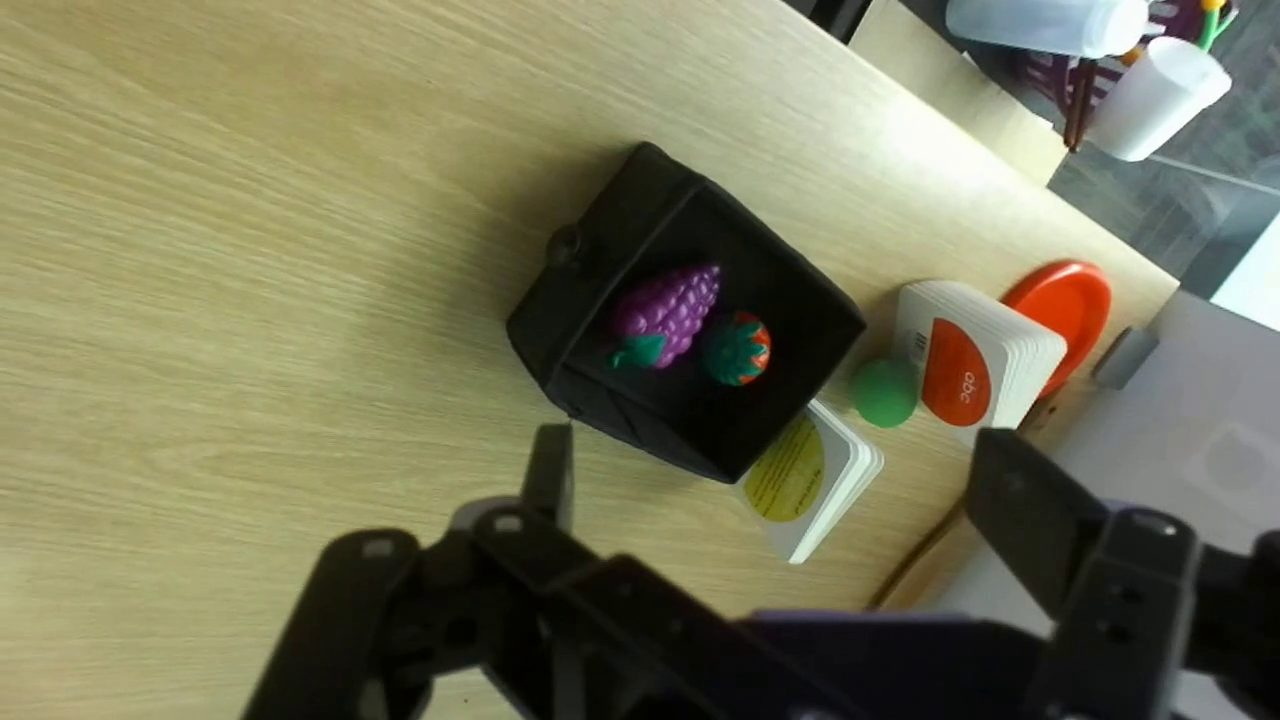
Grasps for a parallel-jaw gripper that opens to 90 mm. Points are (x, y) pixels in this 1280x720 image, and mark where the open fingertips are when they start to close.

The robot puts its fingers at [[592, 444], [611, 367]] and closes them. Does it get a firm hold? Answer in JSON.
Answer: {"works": false, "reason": "off_balance"}

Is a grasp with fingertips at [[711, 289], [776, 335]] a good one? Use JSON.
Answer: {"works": false, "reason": "blocked"}

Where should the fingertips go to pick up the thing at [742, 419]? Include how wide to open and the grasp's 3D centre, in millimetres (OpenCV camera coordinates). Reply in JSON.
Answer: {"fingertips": [[676, 324], [760, 188]], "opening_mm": 89, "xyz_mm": [43, -59, 411]}

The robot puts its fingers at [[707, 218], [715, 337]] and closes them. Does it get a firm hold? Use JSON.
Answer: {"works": false, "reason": "slips"}

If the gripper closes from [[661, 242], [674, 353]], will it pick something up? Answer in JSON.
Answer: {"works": true}

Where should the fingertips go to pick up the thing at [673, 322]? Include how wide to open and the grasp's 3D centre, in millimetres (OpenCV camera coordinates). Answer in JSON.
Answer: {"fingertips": [[592, 314], [725, 281]], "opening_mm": 85, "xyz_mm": [12, -39, 432]}

